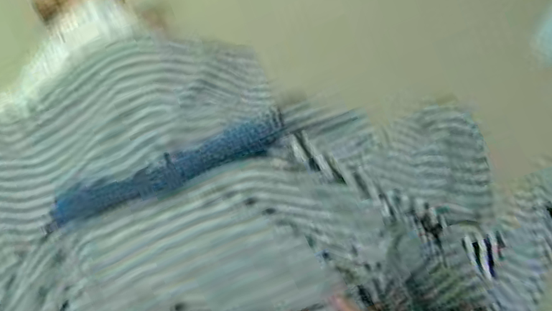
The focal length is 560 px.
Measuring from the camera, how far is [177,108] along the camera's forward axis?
1.848 ft

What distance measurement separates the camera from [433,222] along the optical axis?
0.539 m

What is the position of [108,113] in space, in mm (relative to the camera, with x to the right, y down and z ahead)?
(-183, -44, 589)

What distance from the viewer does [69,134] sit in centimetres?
59.7

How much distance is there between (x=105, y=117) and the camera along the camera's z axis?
0.589 m

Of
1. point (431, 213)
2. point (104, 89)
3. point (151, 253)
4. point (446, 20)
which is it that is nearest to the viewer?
point (151, 253)

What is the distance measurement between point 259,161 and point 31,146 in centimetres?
27.6

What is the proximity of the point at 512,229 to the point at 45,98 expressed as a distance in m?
0.554

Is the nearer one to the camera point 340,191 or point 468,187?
point 340,191

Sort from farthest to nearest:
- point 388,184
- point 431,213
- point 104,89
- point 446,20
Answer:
1. point 446,20
2. point 388,184
3. point 104,89
4. point 431,213

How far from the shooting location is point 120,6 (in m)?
0.661

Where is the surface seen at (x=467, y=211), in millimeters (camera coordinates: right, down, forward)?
(217, 68, 688)

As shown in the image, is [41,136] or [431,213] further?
[41,136]

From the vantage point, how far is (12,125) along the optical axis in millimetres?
621

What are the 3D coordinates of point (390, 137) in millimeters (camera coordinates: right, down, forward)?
(132, -19, 707)

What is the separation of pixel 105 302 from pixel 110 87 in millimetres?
250

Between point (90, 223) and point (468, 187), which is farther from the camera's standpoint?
point (468, 187)

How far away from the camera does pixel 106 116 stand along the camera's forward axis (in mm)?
589

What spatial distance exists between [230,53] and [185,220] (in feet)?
0.910

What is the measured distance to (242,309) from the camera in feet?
1.495

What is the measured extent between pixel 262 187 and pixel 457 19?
0.767 m

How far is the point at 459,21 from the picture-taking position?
1.123 m

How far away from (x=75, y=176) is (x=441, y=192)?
416 millimetres
